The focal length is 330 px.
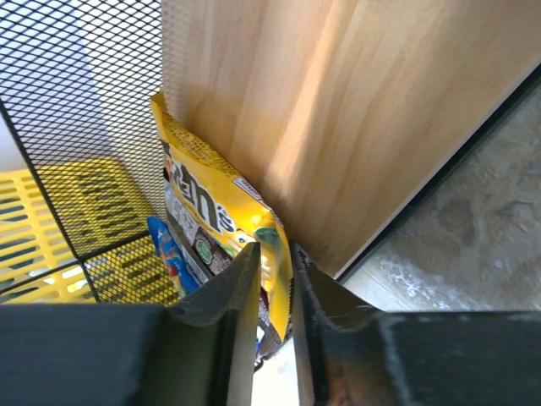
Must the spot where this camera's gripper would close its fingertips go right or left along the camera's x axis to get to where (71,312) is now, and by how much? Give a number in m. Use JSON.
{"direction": "left", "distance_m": 0.020}

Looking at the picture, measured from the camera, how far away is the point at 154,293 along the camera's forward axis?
318 mm

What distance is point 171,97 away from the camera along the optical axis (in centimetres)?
19.1

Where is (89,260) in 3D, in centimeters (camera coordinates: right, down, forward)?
(-16.3, 4.5, 28.6)

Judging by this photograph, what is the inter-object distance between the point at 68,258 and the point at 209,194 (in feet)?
0.783

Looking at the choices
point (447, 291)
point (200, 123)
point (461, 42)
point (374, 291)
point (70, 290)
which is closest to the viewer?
point (461, 42)

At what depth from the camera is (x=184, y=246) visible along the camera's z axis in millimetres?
225

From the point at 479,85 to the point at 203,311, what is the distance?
0.076 m

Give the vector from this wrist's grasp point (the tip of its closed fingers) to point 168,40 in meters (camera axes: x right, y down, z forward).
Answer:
(-0.054, -0.104, 0.019)

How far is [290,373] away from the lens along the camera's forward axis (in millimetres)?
254

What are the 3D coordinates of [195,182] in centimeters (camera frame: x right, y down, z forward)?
(-3.9, -1.2, 15.9)

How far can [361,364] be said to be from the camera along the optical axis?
3.5cm

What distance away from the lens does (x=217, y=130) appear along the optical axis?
0.535 feet

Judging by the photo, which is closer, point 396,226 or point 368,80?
point 368,80

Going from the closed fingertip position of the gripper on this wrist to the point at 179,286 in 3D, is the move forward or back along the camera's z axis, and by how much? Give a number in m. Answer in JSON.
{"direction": "forward", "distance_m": 0.096}

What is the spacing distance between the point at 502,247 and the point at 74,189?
0.411m

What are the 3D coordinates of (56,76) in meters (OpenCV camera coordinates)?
(-0.255, -0.152, 0.379)

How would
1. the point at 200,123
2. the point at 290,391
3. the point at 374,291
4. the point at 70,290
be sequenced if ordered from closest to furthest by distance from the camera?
the point at 374,291 < the point at 200,123 < the point at 290,391 < the point at 70,290

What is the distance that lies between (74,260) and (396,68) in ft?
0.961

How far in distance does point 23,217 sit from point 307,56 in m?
0.360

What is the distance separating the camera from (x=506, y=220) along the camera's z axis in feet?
0.293

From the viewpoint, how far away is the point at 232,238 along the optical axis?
6.23 inches

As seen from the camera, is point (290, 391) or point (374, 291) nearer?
point (374, 291)

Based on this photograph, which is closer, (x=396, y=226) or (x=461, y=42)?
(x=461, y=42)

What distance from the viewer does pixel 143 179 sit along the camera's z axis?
1.253 feet

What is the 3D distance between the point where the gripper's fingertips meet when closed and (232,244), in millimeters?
25

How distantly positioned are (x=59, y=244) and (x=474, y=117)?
0.363 m
